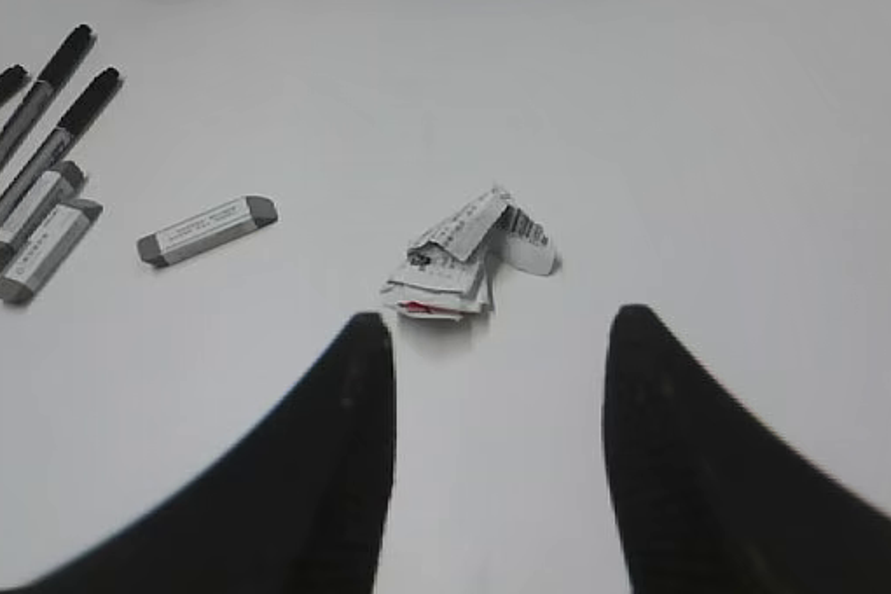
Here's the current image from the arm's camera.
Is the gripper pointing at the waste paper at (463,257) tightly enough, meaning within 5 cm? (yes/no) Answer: No
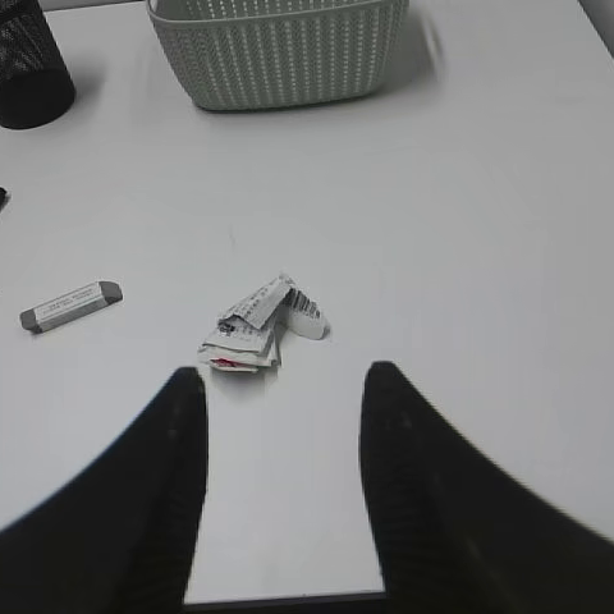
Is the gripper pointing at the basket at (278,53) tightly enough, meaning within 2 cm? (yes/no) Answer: No
